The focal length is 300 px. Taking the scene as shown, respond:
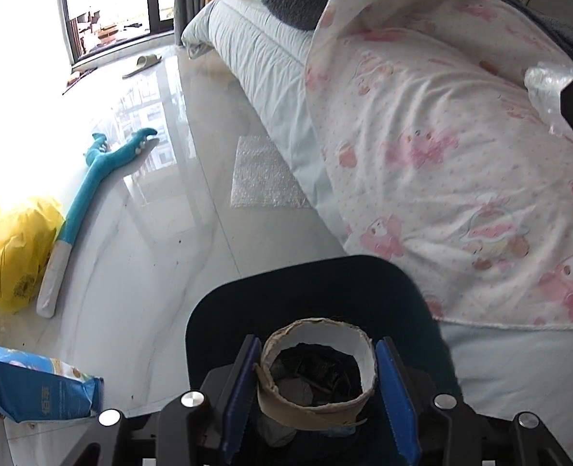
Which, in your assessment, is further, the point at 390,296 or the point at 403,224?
the point at 390,296

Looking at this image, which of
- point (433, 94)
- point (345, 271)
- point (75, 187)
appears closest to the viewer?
point (433, 94)

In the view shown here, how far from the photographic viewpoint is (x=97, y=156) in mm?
752

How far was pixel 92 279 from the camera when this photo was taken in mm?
562

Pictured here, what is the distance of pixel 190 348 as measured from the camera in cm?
22.3

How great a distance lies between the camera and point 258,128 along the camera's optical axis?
2.903 feet

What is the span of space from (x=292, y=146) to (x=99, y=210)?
0.56 m

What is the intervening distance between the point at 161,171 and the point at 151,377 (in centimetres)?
54.1

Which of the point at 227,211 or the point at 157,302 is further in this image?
the point at 227,211

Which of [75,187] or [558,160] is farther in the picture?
[75,187]

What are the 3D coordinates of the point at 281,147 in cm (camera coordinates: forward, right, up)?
(51.1, -1.1, 15.1)

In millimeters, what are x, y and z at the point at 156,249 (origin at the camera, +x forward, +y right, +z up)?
(616, -289, -30)

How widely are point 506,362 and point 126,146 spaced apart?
967 millimetres

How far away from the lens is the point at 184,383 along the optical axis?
45.0 centimetres

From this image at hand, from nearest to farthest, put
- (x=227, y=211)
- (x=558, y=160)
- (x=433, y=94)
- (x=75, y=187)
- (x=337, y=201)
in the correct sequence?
(x=558, y=160)
(x=433, y=94)
(x=337, y=201)
(x=227, y=211)
(x=75, y=187)

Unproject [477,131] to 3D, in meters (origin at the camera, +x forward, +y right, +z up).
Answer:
(0.192, 0.148, 0.086)

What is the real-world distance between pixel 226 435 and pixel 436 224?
22.8cm

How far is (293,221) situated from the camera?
666mm

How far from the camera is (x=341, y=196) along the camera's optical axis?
0.35 meters

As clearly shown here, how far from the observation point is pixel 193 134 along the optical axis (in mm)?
877

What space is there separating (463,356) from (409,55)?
307 millimetres

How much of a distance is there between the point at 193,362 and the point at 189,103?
103.0cm

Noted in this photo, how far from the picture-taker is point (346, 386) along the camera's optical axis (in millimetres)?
440
